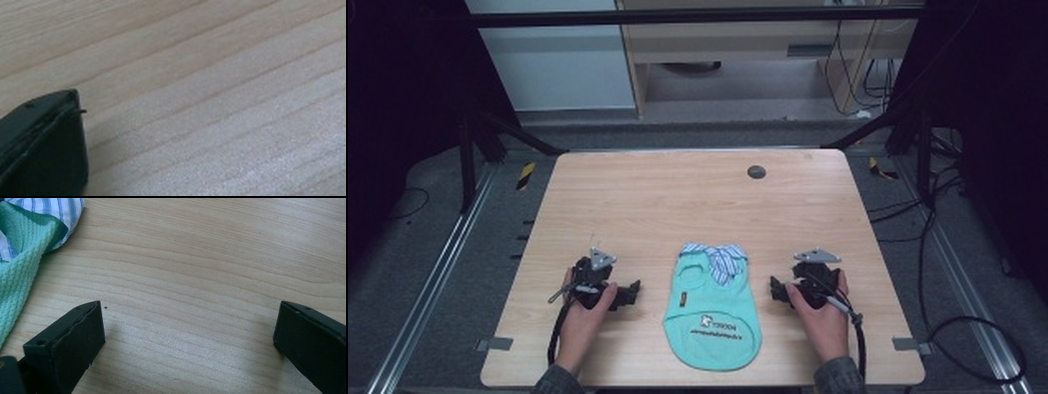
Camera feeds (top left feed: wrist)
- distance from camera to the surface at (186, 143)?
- Approximately 4.0 inches.
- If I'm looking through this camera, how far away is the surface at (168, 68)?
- Approximately 4.4 inches.
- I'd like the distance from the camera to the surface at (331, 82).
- Approximately 4.0 inches.
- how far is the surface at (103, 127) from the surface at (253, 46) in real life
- Approximately 1.9 inches.
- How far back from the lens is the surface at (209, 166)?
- Approximately 3.8 inches.
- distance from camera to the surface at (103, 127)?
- Approximately 4.2 inches.
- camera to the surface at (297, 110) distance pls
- Approximately 3.9 inches.
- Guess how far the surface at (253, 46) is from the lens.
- Approximately 4.3 inches.
